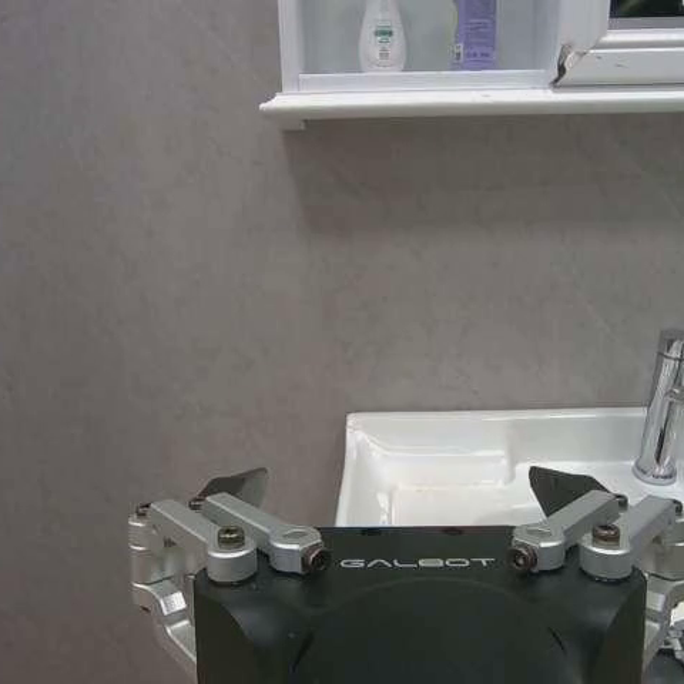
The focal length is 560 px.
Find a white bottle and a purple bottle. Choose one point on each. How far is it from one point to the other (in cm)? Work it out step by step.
White bottle: pixel (382, 46), depth ≈ 57.5 cm
Purple bottle: pixel (473, 24), depth ≈ 56.7 cm
Difference in the image plane ≈ 9.4 cm
Depth difference = 57.5 − 56.7 = 0.8 cm
Total distance = √(difference in the image plane² + depth difference²) = √(9.4² + 0.8²) = 9.4 cm
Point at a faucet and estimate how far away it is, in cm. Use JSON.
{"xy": [676, 356], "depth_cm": 65.2}
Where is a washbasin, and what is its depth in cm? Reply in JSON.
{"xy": [419, 469], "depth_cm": 71.9}
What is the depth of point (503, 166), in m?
0.689
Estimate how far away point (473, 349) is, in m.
0.751
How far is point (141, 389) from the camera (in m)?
0.776
